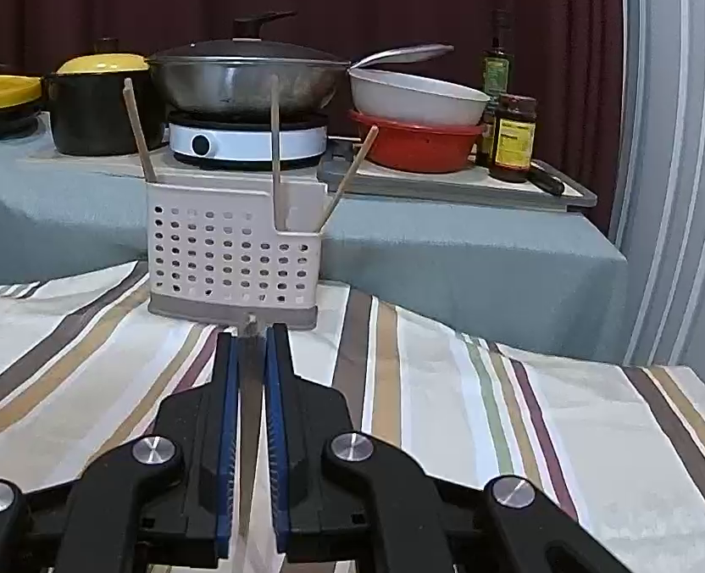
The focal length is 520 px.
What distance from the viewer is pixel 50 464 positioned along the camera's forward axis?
30.7cm

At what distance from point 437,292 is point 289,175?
0.267 m

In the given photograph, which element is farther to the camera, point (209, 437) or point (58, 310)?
point (58, 310)

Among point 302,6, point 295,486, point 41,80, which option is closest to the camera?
point 295,486

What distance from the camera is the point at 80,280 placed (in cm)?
61.9

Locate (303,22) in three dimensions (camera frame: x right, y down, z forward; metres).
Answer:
(-0.089, -0.565, 1.010)

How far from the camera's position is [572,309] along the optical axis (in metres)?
0.650

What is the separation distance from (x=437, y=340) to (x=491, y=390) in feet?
0.357

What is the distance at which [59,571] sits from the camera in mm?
47

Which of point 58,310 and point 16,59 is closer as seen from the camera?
point 58,310

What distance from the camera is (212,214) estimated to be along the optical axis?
49.5 cm

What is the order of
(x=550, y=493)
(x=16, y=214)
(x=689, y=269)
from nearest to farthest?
(x=550, y=493), (x=16, y=214), (x=689, y=269)

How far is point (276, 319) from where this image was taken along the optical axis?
54.0cm

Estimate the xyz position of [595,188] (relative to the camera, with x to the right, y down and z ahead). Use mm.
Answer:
(496, -177, 951)

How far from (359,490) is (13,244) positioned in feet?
2.572

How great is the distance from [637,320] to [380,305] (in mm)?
634

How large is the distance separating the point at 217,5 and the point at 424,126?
26.60 inches

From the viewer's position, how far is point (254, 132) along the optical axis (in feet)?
2.229

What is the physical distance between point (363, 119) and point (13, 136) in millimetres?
668

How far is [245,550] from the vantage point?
0.281m

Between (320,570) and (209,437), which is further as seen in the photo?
(320,570)

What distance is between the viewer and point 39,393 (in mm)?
378

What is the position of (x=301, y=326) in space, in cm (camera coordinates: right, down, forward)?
(-5.3, 4.3, 54.6)
